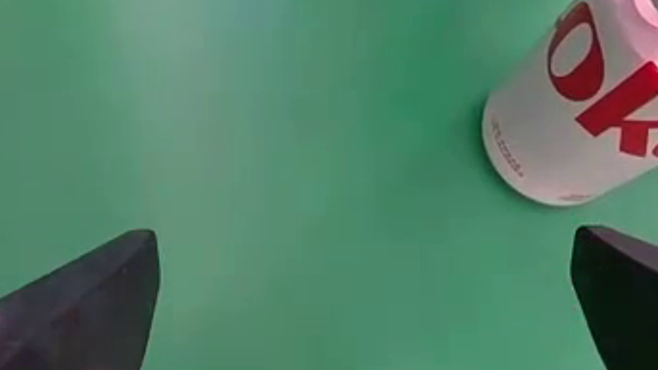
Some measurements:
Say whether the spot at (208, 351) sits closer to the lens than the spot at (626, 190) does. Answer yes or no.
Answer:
yes
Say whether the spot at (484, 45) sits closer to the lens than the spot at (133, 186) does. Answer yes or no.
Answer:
no
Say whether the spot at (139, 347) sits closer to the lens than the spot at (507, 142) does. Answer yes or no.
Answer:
yes
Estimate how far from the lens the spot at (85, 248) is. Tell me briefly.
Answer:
About 250 mm from the camera.
